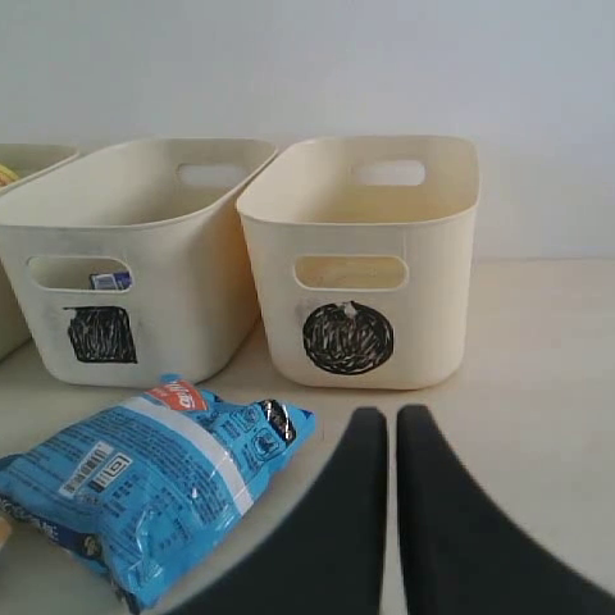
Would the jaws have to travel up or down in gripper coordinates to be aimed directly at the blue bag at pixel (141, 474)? down
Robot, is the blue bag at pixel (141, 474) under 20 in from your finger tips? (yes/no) yes
